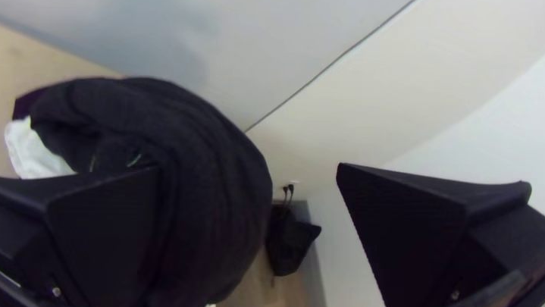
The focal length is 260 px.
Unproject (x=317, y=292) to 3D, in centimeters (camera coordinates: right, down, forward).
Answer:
(32.4, 100.4, 164.2)

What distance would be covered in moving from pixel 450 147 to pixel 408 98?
2.004 feet

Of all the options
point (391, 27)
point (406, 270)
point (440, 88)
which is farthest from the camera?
point (440, 88)

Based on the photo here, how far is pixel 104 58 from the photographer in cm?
40.4

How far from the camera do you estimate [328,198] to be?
1658 mm

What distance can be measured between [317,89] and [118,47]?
1.557 ft

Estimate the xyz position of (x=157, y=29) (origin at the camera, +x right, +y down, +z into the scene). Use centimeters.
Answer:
(-20.1, -20.9, 38.2)

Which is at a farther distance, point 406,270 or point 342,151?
point 342,151

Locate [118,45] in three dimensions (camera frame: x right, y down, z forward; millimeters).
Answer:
(-286, -187, 389)

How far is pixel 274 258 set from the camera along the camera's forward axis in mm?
1593

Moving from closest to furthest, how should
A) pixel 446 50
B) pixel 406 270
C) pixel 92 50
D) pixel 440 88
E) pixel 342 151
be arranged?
pixel 406 270 → pixel 92 50 → pixel 446 50 → pixel 440 88 → pixel 342 151

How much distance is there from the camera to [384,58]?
572 mm

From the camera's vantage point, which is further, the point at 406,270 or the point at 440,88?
the point at 440,88

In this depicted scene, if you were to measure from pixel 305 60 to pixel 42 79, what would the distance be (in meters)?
0.508

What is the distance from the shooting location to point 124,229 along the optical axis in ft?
0.229

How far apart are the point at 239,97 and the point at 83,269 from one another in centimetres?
58.6

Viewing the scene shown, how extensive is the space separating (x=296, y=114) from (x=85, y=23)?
0.580m

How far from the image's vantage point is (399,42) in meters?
0.525

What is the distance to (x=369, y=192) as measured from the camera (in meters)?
0.085

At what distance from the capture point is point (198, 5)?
0.360 meters

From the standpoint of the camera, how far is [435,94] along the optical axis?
79.7cm

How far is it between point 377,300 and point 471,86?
1262mm
